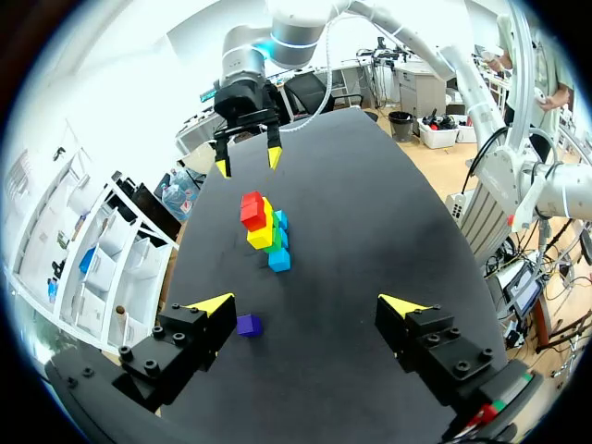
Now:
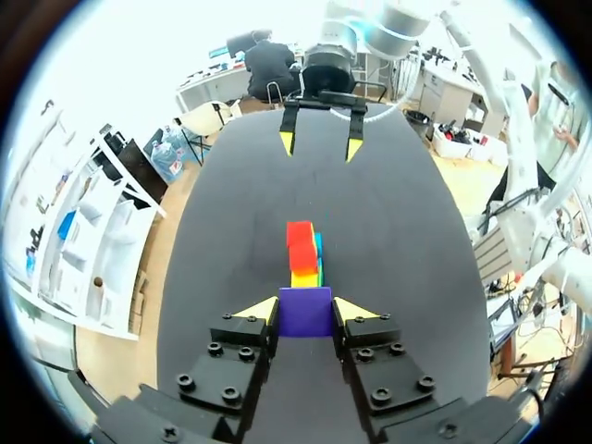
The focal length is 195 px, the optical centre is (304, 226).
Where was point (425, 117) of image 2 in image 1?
[408, 115]
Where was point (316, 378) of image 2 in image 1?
[285, 337]
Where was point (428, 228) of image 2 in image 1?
[385, 192]
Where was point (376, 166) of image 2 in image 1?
[335, 156]
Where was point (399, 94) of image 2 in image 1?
[381, 101]
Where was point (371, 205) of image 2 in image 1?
[329, 186]
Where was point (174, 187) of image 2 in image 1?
[187, 225]
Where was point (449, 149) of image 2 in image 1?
[437, 139]
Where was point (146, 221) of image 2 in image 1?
[164, 257]
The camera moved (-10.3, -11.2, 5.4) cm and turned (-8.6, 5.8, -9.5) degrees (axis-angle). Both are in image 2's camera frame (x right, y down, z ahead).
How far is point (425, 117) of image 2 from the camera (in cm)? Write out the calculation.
Match in image 1: (408, 115)
Lens distortion: too large to triangulate
Depth by eye ≈ 145.2 cm
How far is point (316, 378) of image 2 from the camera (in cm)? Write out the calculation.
Match in image 1: (285, 337)
Lens distortion: too large to triangulate
Depth by eye ≈ 23.5 cm
